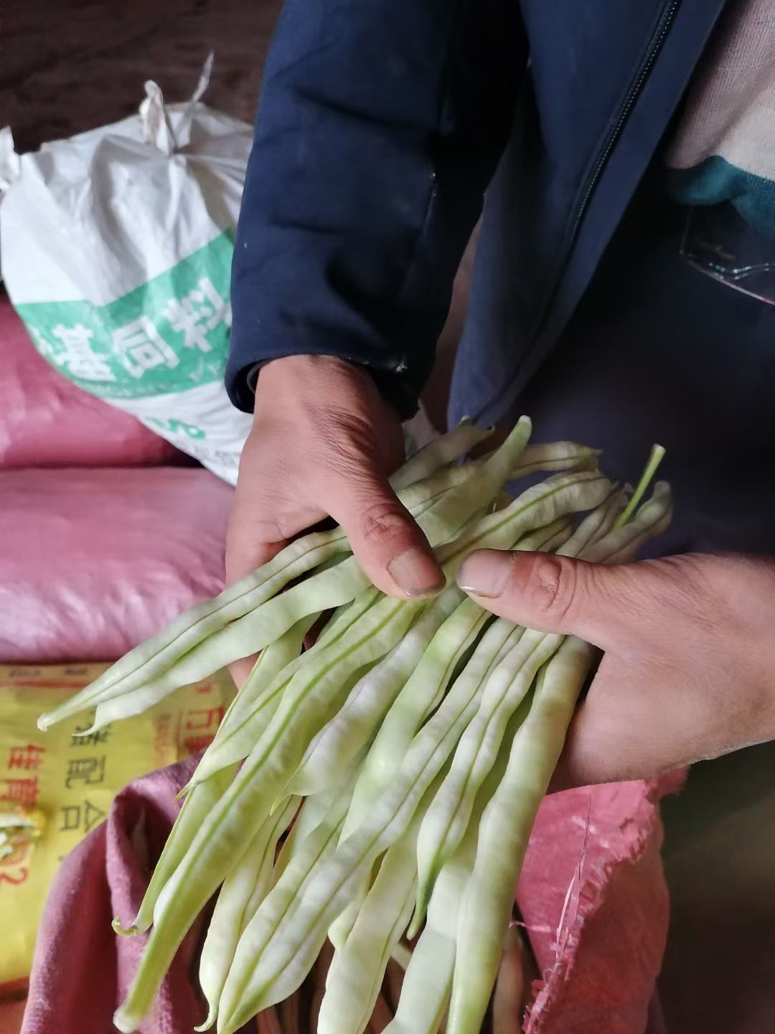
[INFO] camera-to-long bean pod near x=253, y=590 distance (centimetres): 39
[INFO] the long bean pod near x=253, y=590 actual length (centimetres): 19
